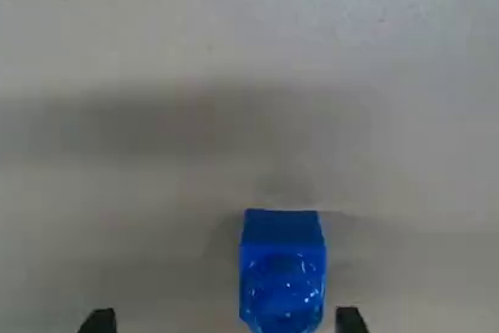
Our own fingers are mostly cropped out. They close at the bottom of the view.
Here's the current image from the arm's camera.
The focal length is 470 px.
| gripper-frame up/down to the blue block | up: 1.4 cm |
